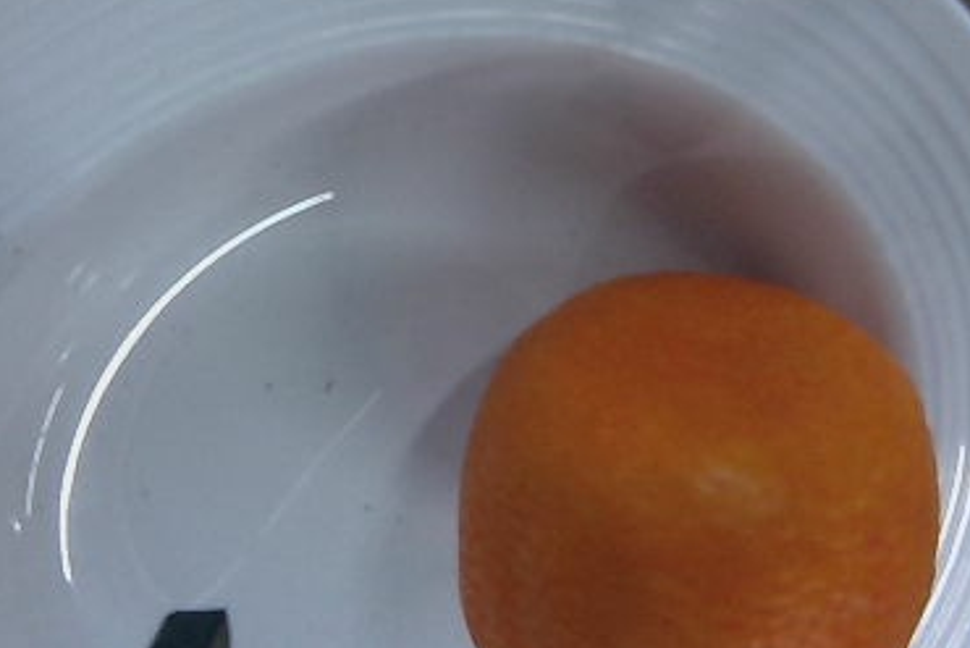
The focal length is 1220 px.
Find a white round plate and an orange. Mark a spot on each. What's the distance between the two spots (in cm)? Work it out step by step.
White round plate: at (90, 313), depth ≈ 17.0 cm
Orange: at (703, 478), depth ≈ 16.3 cm
Difference in the image plane ≈ 8.7 cm
Depth difference = 17.0 − 16.3 = 0.7 cm
Straight-line distance = √(difference in the image plane² + depth difference²) = √(8.7² + 0.7²) = 8.7 cm
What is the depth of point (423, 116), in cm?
16.9
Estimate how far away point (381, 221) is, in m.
0.18
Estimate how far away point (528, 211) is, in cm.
18.9
